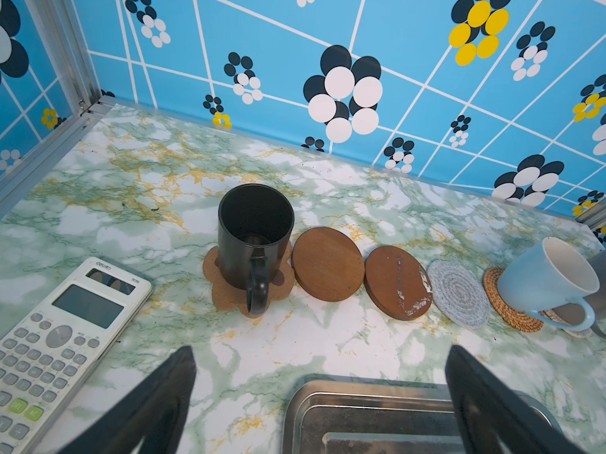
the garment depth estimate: not in view
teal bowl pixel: not in frame
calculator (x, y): (x=29, y=356)
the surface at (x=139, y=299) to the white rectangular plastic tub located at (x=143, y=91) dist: not in this picture
